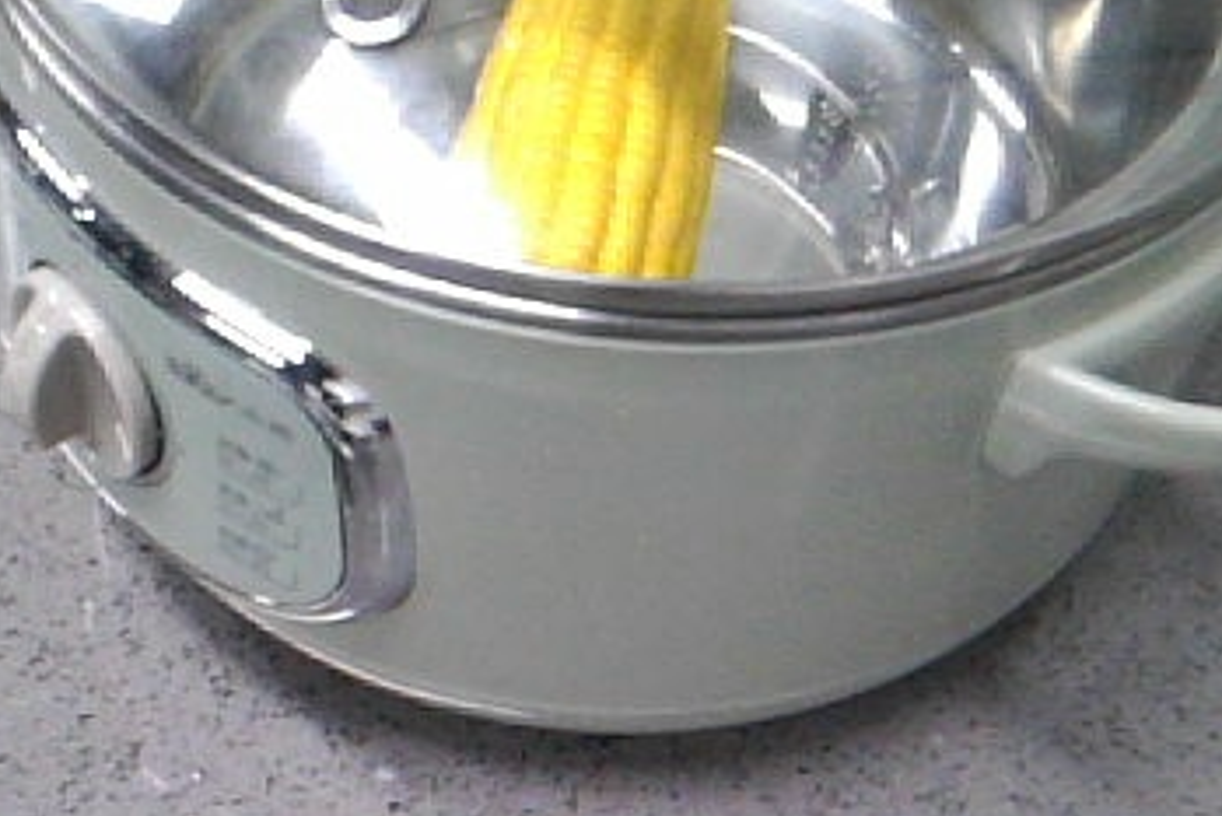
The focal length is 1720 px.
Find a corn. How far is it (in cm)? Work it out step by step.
Location: (593, 124)
Edges: (503, 29), (725, 61)
Size in the image = √((725 − 503)² + (61 − 29)²) = 224 px
Real size ≈ 4.4 cm
Distance from the camera = focal length × real size ÷ size in the image = 1720 × 4.4 ÷ 224 = 33.8 cm
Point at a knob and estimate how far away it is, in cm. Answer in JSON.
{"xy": [71, 383], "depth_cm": 29.6}
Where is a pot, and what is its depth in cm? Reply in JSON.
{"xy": [505, 488], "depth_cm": 26.6}
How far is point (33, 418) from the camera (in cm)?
30.1
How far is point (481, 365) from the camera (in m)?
0.248
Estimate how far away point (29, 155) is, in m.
0.285
